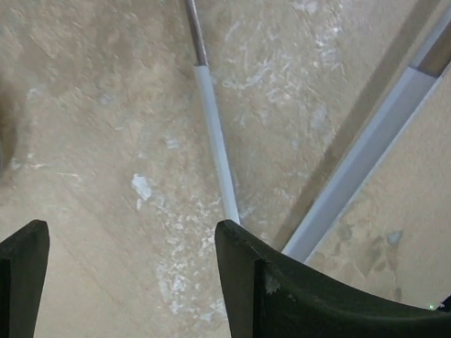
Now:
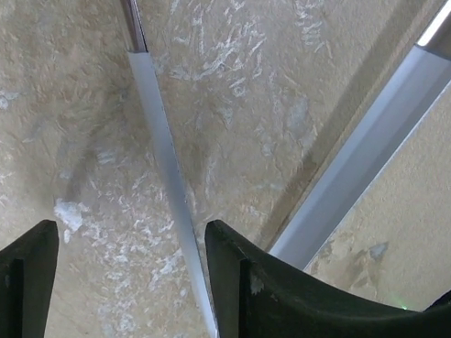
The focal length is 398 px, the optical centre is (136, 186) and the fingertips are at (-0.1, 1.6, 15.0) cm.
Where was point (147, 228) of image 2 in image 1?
[200, 202]
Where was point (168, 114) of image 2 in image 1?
[219, 114]
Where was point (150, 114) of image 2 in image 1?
[207, 114]
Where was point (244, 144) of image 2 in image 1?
[277, 139]
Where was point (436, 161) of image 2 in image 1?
[440, 161]
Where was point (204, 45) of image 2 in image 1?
[248, 64]
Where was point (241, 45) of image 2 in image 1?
[275, 64]
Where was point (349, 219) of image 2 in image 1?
[366, 207]
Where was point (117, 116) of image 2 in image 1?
[182, 113]
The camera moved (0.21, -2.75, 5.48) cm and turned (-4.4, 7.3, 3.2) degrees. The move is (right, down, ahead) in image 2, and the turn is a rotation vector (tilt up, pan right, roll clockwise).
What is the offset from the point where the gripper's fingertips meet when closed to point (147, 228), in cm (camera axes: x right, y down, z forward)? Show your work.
Same point in image 1: (200, 202)
Lens distortion: small
Without the rotation = (200, 202) rotated by (4.4, -7.3, -3.2) degrees = (149, 169)
Disparity in y = 169 - 228 = -59 px
Pixels from centre = 169 - 186 = -17 px
Depth = (focal length * move down - pixels from centre * move ahead) / disparity = (398 * (-2.75) - (-17) * 5.48) / (-59) = (-1094.5 - (-93.16)) / (-59) = -1001.34 / (-59) = 17.0 cm
Right of the camera = (x - centre x) * depth / focal length = (147 - 136) * 17.0 / 398 = 0.5 cm
Down from the camera = (y - centre y) * depth / focal length = (228 - 186) * 17.0 / 398 = 1.8 cm
Offset = (right, down, depth) - fingertips = (0.5, 1.8, 17.0) - (-0.1, 1.6, 15.0) = (0.6, 0.2, 2.0) cm
Between the fingers? maybe
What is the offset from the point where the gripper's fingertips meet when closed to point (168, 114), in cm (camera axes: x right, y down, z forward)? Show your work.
Same point in image 1: (219, 114)
Lens distortion: small
Without the rotation = (219, 114) rotated by (4.4, -7.3, -3.2) degrees = (163, 80)
Disparity in y = 80 - 114 = -34 px
Pixels from centre = 80 - 186 = -106 px
Depth = (focal length * move down - pixels from centre * move ahead) / disparity = (398 * (-2.75) - (-106) * 5.48) / (-34) = (-1094.5 - (-580.88)) / (-34) = -513.62 / (-34) = 15.1 cm
Right of the camera = (x - centre x) * depth / focal length = (168 - 136) * 15.1 / 398 = 1.2 cm
Down from the camera = (y - centre y) * depth / focal length = (114 - 186) * 15.1 / 398 = -2.7 cm
Offset = (right, down, depth) - fingertips = (1.2, -2.7, 15.1) - (-0.1, 1.6, 15.0) = (1.3, -4.3, 0.1) cm
Between the fingers? no
